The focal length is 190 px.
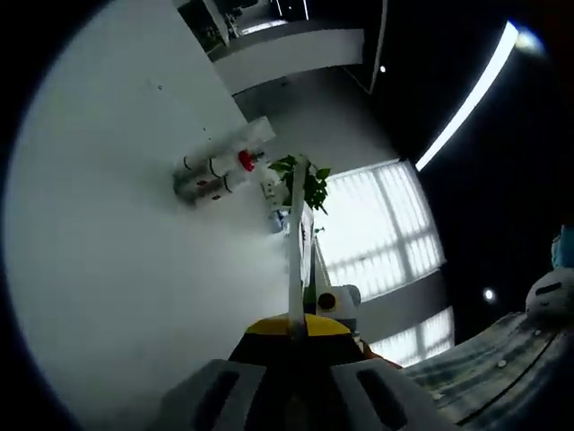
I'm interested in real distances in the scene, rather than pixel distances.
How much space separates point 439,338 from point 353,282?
1939mm

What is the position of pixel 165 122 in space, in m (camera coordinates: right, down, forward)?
(-0.251, -0.203, 0.259)

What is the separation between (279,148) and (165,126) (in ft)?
8.450

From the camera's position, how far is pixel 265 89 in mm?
2759

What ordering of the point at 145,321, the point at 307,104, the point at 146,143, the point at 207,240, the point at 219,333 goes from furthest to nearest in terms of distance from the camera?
the point at 307,104 → the point at 207,240 → the point at 219,333 → the point at 146,143 → the point at 145,321

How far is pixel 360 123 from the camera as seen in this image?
2549 mm

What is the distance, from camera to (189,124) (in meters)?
0.353

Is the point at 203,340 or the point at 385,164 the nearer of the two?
the point at 203,340

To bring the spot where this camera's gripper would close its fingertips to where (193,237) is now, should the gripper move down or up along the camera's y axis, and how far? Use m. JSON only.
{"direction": "up", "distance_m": 0.034}

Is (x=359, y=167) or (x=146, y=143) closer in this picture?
(x=146, y=143)

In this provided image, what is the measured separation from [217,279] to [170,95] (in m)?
0.417

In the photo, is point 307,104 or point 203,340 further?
point 307,104

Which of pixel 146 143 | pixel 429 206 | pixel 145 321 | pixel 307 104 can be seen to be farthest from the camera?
pixel 307 104

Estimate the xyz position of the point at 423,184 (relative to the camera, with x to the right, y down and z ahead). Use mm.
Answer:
(1954, -661, 2365)

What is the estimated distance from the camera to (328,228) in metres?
2.465

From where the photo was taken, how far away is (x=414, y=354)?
205.5cm

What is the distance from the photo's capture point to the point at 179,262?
0.240 meters

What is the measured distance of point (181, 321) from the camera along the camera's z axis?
196mm

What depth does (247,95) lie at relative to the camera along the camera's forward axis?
2780 millimetres

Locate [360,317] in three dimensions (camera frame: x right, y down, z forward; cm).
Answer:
(88.2, 120.8, 225.8)

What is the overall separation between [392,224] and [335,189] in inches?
36.42

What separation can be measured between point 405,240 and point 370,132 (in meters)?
1.704

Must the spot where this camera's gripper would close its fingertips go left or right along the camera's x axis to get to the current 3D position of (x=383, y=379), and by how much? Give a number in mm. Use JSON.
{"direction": "right", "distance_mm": 33}

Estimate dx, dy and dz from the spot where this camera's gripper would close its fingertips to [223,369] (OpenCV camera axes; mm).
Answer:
(-23, 0, -74)

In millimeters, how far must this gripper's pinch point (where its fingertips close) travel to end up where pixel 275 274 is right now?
618

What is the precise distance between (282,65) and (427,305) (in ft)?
13.191

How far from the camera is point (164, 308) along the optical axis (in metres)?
0.178
